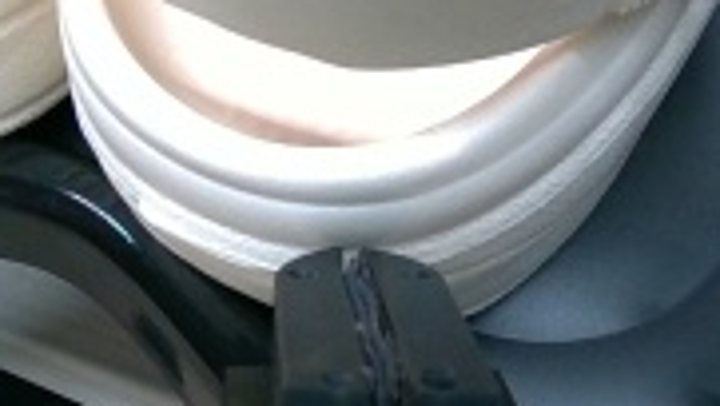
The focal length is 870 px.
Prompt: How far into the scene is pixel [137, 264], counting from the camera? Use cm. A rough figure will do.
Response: 14 centimetres

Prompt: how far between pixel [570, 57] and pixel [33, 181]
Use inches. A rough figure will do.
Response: 4 inches

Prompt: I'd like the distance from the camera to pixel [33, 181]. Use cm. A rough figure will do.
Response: 15 centimetres

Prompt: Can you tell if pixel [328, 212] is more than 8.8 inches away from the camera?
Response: no

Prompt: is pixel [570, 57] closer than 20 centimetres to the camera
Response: yes

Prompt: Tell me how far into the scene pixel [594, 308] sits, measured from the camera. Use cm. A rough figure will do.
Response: 15 centimetres

